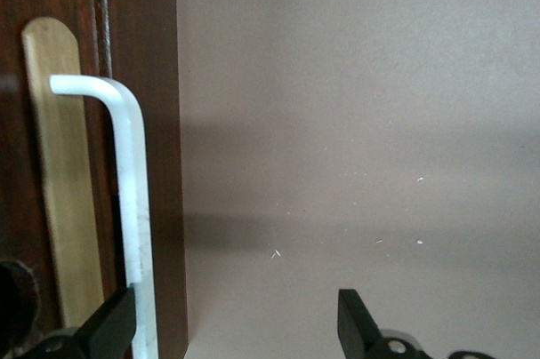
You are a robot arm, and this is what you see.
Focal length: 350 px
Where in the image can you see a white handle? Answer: (137, 253)
